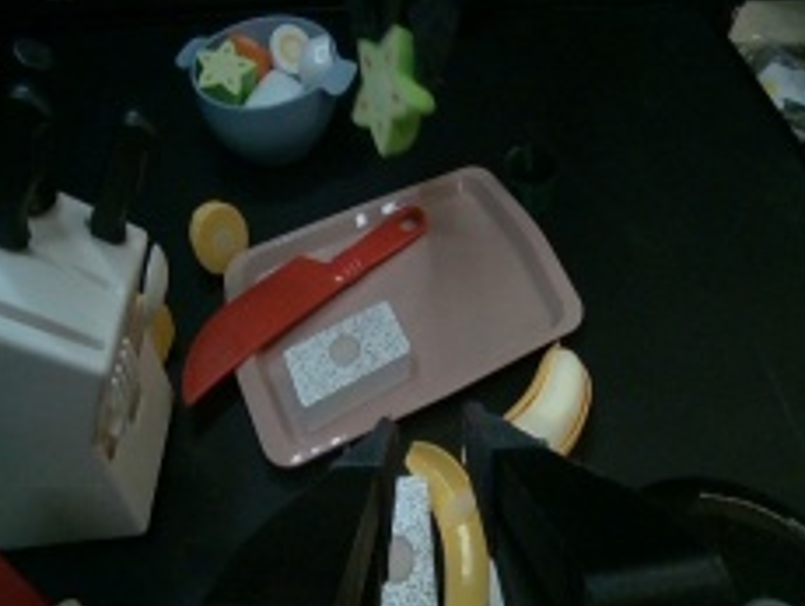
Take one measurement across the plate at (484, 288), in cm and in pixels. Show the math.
True size ≈ 24.0 cm
Edge pixels: (239, 374), (540, 232)
Size in pixels = √((540 − 239)² + (374 − 232)²) = 333 px
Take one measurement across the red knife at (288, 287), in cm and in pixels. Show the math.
True size ≈ 3.9 cm
Edge pixels: (277, 271), (308, 314)
Size in pixels = √((308 − 277)² + (314 − 271)²) = 53 px
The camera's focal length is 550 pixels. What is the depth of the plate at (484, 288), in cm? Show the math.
Distance from the camera = focal length × true size / size in pixels = 550 × 24.0 / 333 = 39.6 cm
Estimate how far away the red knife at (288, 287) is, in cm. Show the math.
Distance from the camera = focal length × true size / size in pixels = 550 × 3.9 / 53 = 40.5 cm
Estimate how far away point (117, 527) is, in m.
0.306
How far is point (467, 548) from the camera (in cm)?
29.2
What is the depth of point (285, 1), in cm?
66.1
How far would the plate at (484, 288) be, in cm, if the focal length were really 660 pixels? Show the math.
Distance from the camera = focal length × true size / size in pixels = 660 × 24.0 / 333 = 47.6 cm
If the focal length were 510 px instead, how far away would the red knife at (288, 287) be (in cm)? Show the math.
Distance from the camera = focal length × true size / size in pixels = 510 × 3.9 / 53 = 37.5 cm
